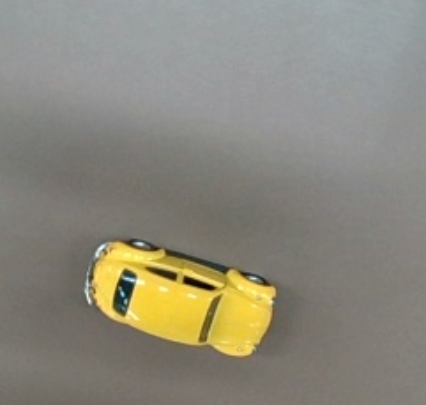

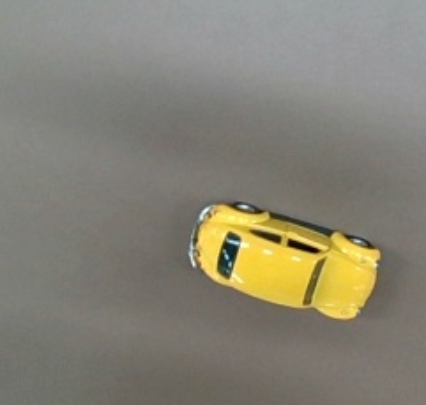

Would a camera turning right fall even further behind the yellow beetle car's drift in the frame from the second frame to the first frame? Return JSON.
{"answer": "yes"}
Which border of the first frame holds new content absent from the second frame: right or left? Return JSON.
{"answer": "right"}
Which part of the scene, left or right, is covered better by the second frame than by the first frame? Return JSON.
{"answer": "left"}
